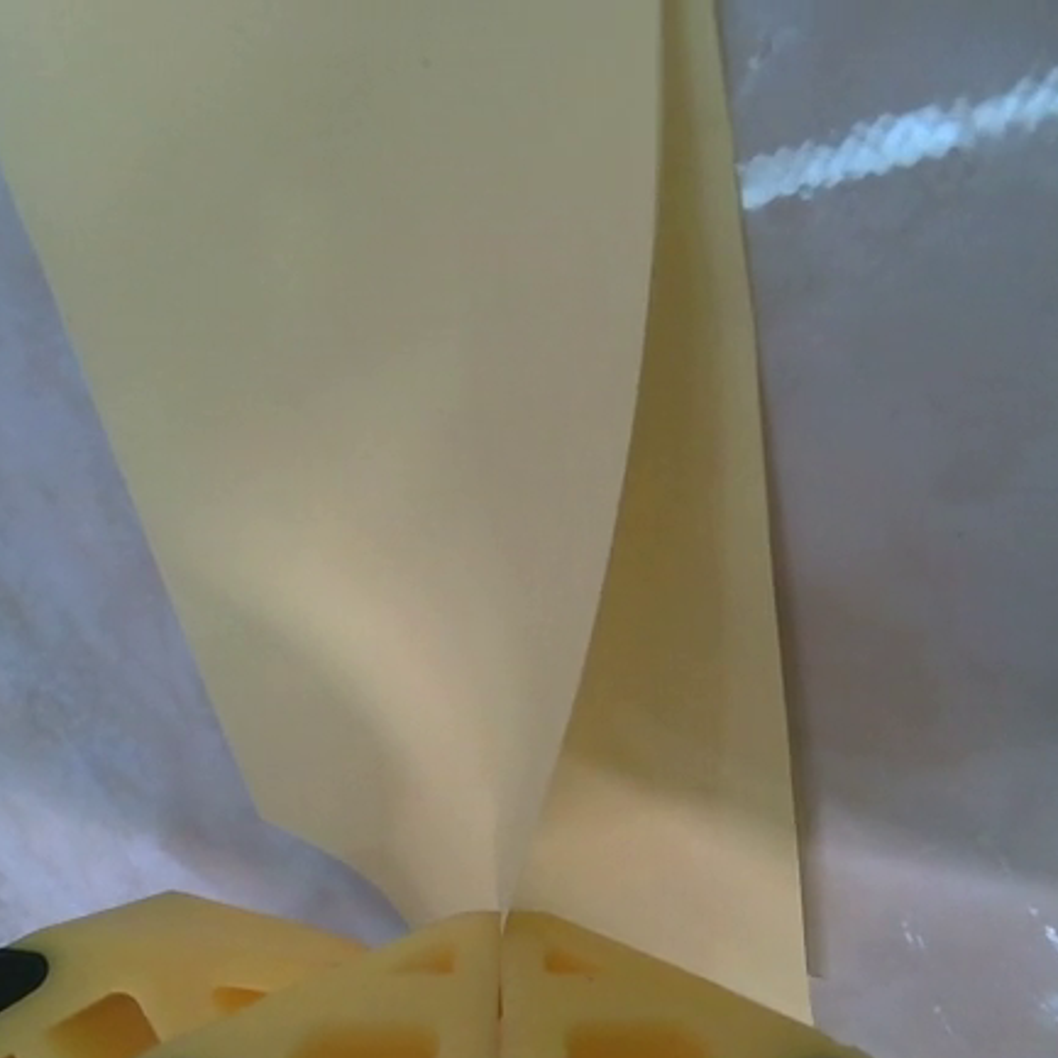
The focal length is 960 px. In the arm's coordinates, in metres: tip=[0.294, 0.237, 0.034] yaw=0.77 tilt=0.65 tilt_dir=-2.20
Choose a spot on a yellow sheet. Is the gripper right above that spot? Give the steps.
Yellow sheet: at (343, 238)
Going straight down, the gripper lands at: (630, 815)
Gap right in the image ≈ -0.035 m
Gap up in the image ≈ 0.060 m
Image right, in the arm's axes = (cos(yaw), sin(yaw)) = (cos(0.77), sin(0.77)) = (0.718, 0.696)
Image up, in the arm's axes = (-sin(yaw), cos(yaw)) = (-0.696, 0.718)
Move = gap right × image right + gap up × image up = -0.035 × (0.718, 0.696) + 0.060 × (-0.696, 0.718) = (-0.067, 0.019) m
New position = tip + move = (0.294, 0.237) + (-0.067, 0.019) = (0.227, 0.256) m
Length of the move = √((-0.067)² + 0.019²) = 0.070 m
Lined up (within 0.02 m)? 0.070 ≥ 0.02, so no
